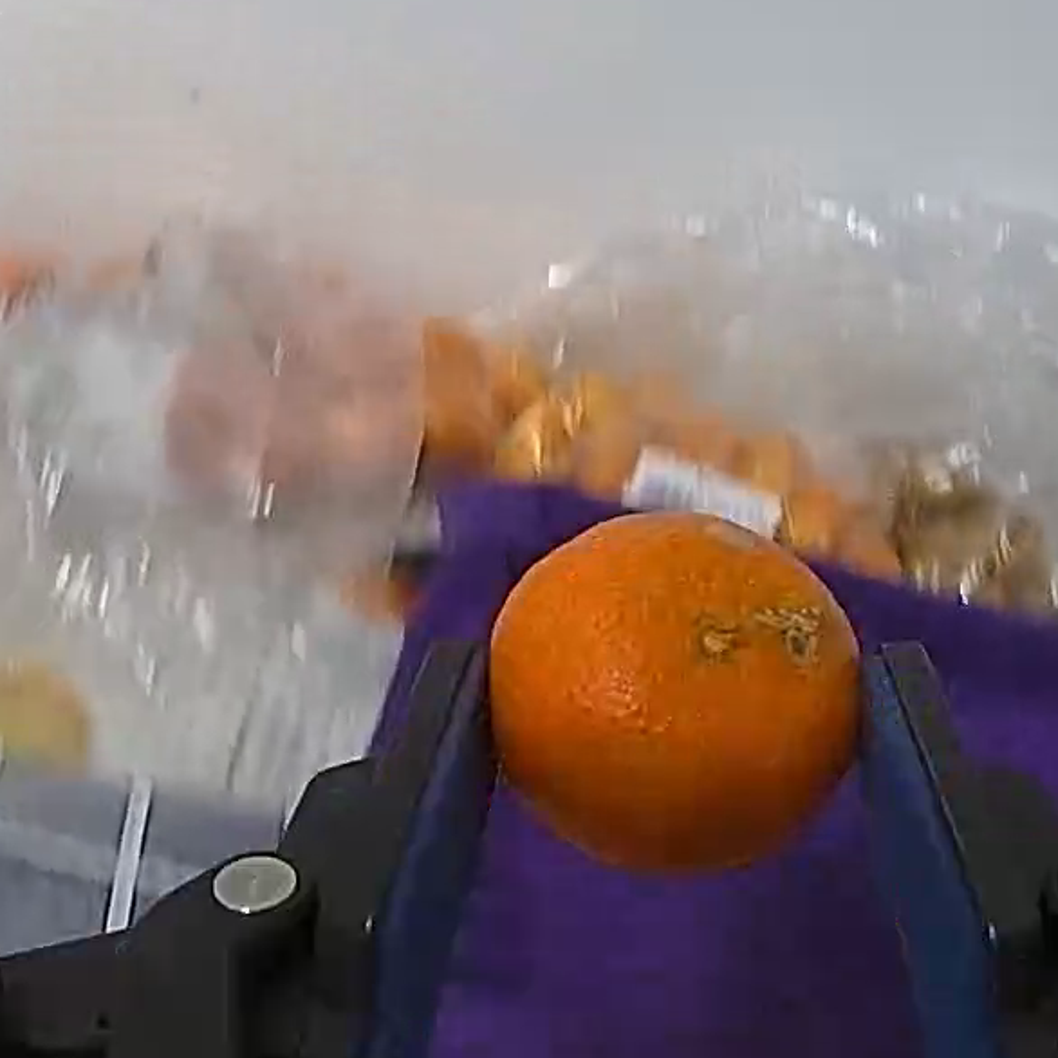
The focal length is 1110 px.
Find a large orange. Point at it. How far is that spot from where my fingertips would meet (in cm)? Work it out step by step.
Where the fingertips would meet: at (673, 676), depth: about 13.1 cm
Large orange: at (677, 686), depth: about 10.4 cm
Forward = object depth - fingertip depth = 10.4 - 13.1 = -2.7 cm
Right of the fingertips: about 0.0 cm
Down from the fingertips: about -0.6 cm
Total distance = sqrt(forward^2 + right^2 + down^2) = sqrt((-2.7)^2 + 0.0^2 + (-0.6)^2) = 2.8 cm
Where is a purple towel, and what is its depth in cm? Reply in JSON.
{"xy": [708, 1020], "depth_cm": 26.1}
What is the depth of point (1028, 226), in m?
0.444
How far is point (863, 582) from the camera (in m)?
0.398
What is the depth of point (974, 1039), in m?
0.069
